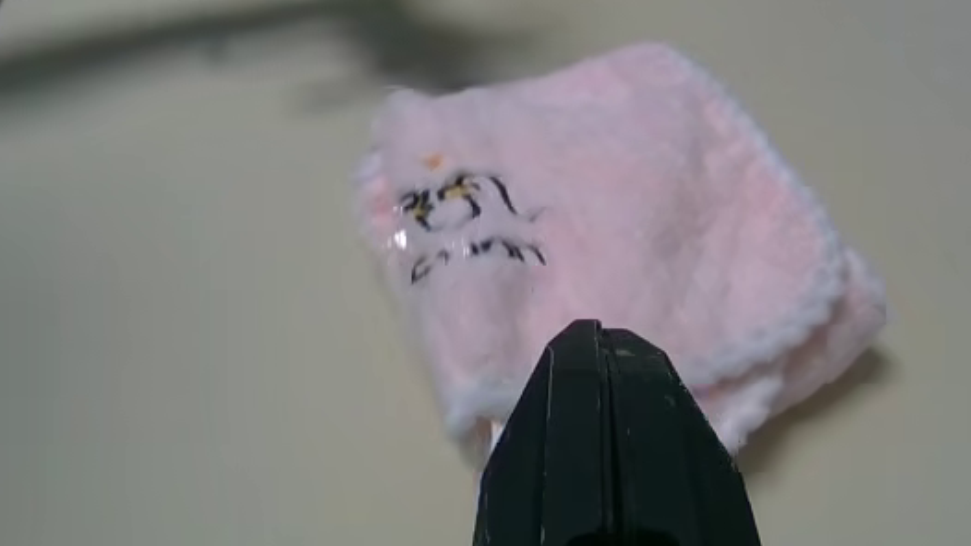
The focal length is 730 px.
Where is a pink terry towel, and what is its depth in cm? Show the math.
Position in the image: (608, 189)
Endpoints: (400, 302), (828, 220)
Size in pixels = sqrt((828 - 400)**2 + (302 - 220)**2) = 436 px
Real size ~ 12.9 cm
Distance = focal length * real size / size in pixels = 730 * 12.9 / 436 = 21.6 cm
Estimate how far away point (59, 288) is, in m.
0.231
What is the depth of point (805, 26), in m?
0.407
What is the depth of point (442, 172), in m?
0.229
